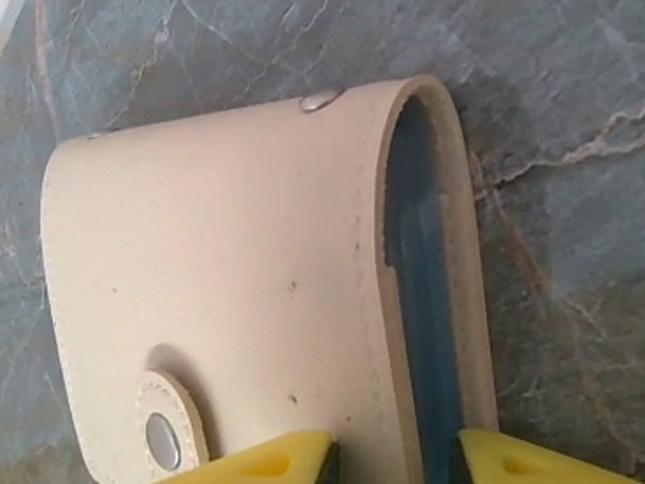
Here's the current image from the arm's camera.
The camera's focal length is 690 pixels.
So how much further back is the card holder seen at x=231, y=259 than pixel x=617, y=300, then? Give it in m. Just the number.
0.029
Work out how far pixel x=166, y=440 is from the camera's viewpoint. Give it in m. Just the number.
0.123
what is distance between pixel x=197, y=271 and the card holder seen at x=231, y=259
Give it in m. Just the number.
0.009
